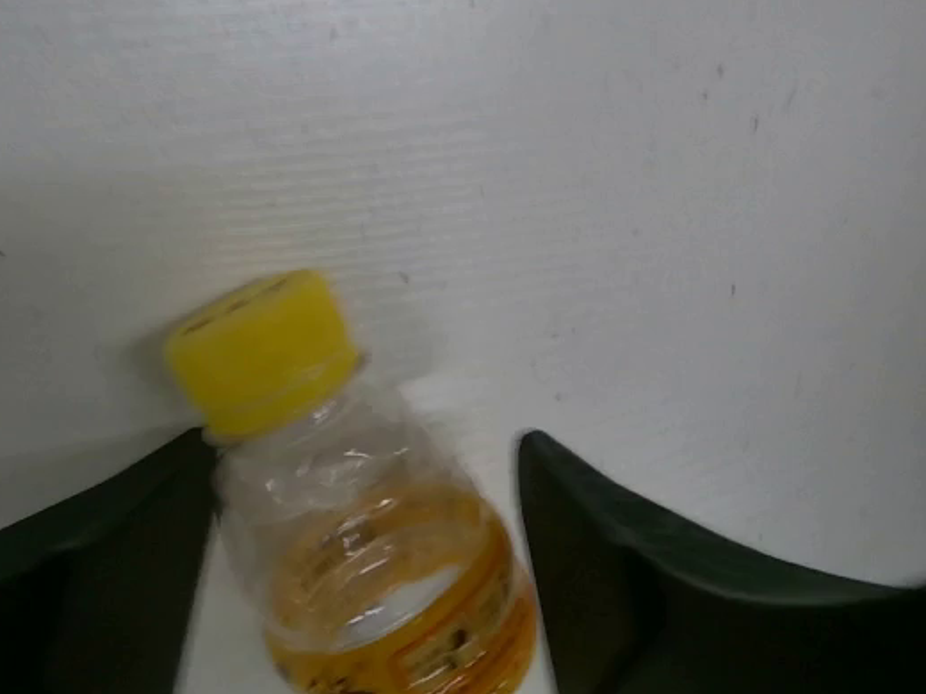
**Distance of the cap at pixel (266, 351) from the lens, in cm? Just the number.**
12.2

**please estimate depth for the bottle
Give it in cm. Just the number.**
11.9

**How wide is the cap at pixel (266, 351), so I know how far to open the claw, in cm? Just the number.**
3.1

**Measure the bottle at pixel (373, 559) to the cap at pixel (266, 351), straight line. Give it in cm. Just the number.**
4.0

